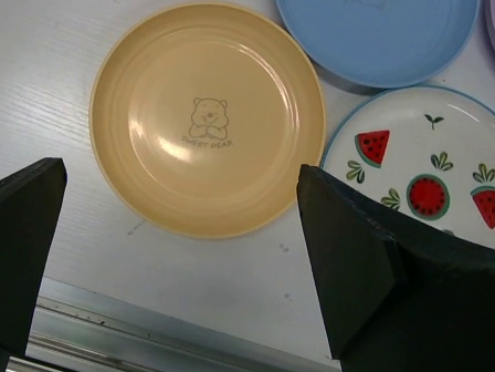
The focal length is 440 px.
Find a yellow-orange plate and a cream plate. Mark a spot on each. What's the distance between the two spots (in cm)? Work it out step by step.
Yellow-orange plate: pixel (209, 114), depth: about 38.2 cm
Cream plate: pixel (428, 152), depth: about 40.0 cm
Gap across the image: about 20.7 cm
Depth gap = 40.0 - 38.2 = 1.8 cm
Total distance = sqrt(gap across the image^2 + depth gap^2) = sqrt(20.7^2 + 1.8^2) = 20.8 cm
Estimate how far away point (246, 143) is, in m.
0.381
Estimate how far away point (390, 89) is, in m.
0.404
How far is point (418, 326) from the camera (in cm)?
6.8
